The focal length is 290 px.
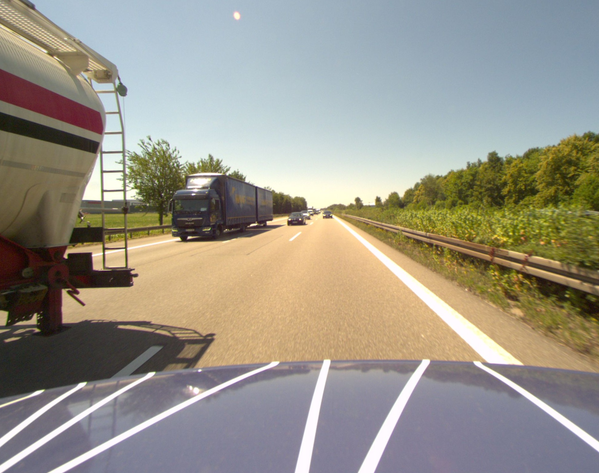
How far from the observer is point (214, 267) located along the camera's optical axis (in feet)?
31.2

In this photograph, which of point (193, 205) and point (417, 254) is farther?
point (193, 205)

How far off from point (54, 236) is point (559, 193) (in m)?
58.4

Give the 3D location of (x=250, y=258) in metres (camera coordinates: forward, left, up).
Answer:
(10.67, 1.66, -0.75)

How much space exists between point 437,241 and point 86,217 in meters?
7.67

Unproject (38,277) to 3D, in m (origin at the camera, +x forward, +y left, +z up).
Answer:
(3.76, 2.99, -0.46)

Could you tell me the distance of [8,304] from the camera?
326 centimetres

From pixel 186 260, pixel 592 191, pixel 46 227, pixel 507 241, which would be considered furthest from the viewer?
pixel 592 191

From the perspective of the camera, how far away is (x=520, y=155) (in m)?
60.1

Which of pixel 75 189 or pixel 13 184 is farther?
pixel 75 189

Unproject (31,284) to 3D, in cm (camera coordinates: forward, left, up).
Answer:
(368, 300, -52)

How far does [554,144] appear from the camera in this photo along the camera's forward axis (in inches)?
1976

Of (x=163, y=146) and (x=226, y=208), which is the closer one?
(x=226, y=208)

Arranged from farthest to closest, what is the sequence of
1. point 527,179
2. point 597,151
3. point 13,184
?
point 527,179, point 597,151, point 13,184

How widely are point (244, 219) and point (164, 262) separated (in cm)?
1235

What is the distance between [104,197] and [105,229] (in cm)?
47

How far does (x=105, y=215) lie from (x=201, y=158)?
45.4 m

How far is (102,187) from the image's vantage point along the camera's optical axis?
447 centimetres

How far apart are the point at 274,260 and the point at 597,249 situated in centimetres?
815

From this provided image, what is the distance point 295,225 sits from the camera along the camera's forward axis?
32.3m

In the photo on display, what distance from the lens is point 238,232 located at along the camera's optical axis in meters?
24.1

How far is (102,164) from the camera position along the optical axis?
392cm

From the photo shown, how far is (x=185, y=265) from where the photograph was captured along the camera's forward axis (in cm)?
1007
